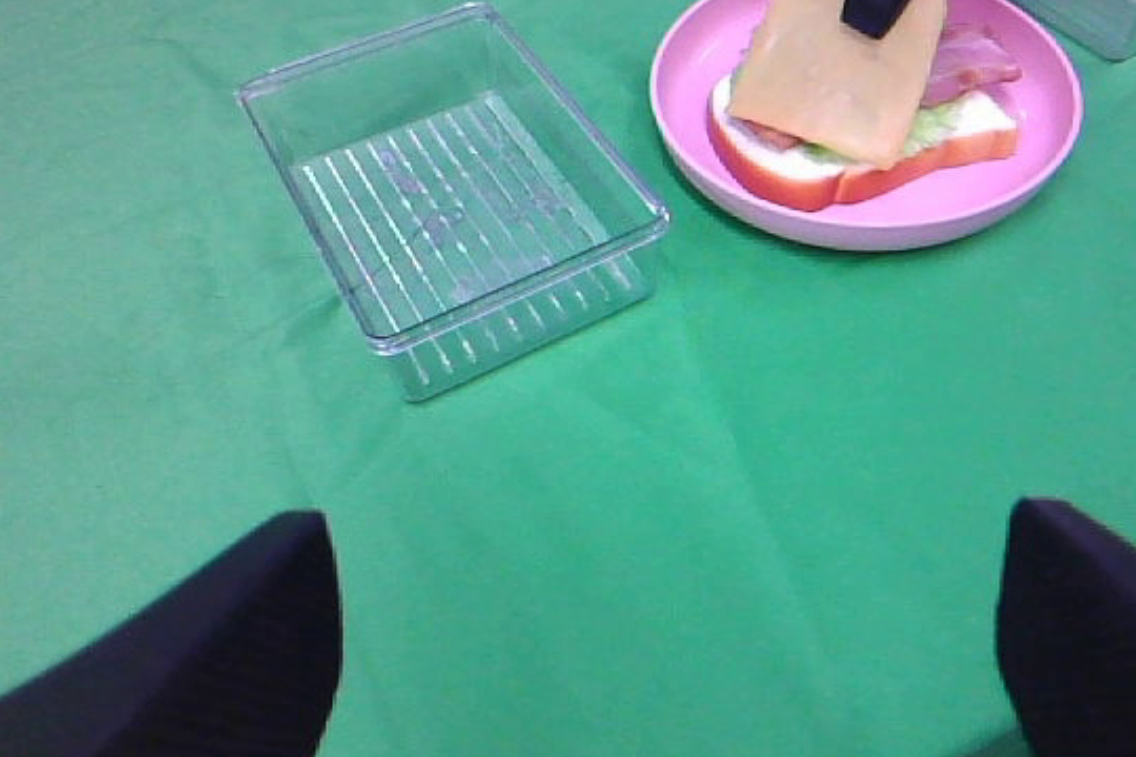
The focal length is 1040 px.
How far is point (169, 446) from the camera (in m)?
0.424
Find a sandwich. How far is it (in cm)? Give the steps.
Pixel: (829, 114)
Endpoints: (735, 70), (1019, 132)
Apparent size = √((1019 − 735)² + (132 − 70)²) = 291 px
Actual size ≈ 14.0 cm
Depth = focal length × actual size / apparent size = 1040 × 14.0 / 291 = 50.0 cm
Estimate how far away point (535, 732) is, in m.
0.347
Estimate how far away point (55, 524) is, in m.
0.402
